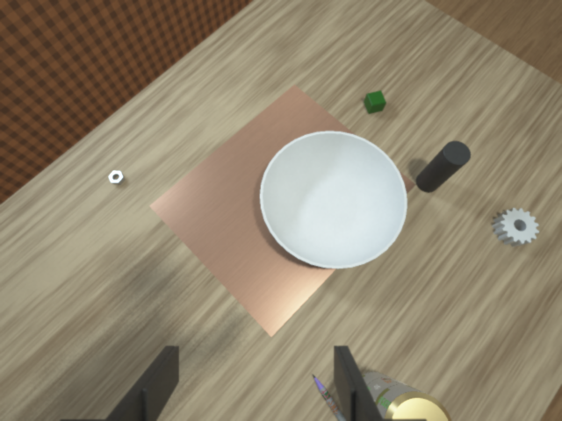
Q: Need depth of the gear at pixel [521, 224] from the camera. (in millimetres)
A: 437 mm
Q: What's the range from the camera to the nut at pixel [115, 175]? (in millimetres)
A: 466 mm
Q: Need depth of the cylinder at pixel [443, 166] from the camera. (in millimetres)
A: 396 mm
Q: How far off is the cube at pixel [374, 102] from whoever took this picture? (in millimetres)
A: 482 mm
Q: What's the distance from my viewpoint to the can at pixel [403, 400]? (in millimetres)
A: 265 mm
Q: Is the bowl at pixel [333, 199] less than 200 mm out from the lens?
A: No
Q: Is point [276, 28] or point [154, 37] the nearer one?
A: Point [276, 28]
